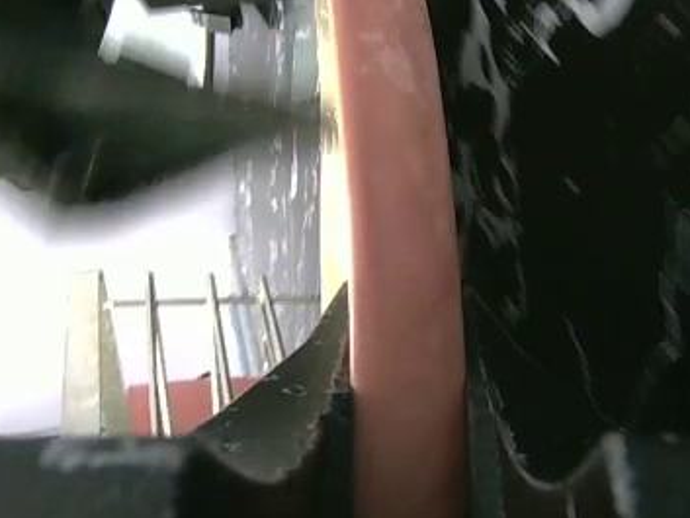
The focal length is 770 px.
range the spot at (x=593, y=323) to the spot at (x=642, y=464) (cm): 10.9
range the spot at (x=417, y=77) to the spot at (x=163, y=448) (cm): 8.0
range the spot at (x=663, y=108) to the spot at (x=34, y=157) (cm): 15.8
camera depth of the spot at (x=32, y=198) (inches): 8.1
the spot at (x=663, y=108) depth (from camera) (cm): 10.8
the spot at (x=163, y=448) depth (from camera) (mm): 36
